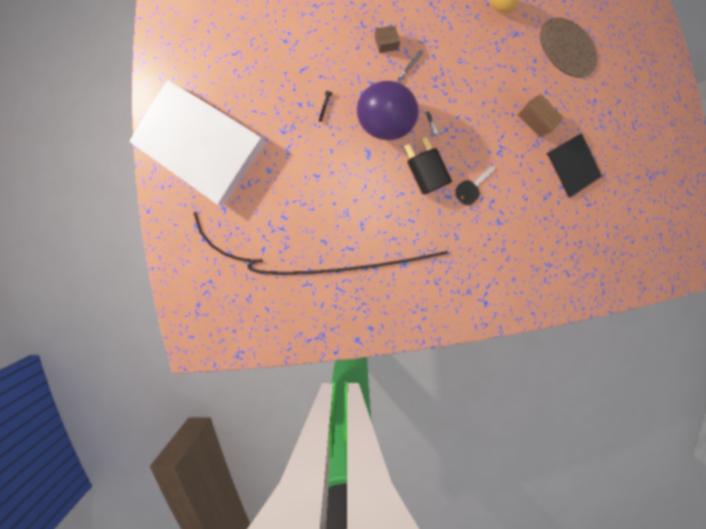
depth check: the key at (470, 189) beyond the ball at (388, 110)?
Yes.
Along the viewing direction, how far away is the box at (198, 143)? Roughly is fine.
38 centimeters.
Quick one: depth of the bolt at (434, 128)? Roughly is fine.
39 centimeters.
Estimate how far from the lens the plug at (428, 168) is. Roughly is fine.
38 centimeters.
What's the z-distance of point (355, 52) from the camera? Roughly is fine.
39 centimeters.
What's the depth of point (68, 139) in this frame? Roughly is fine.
117 centimeters.
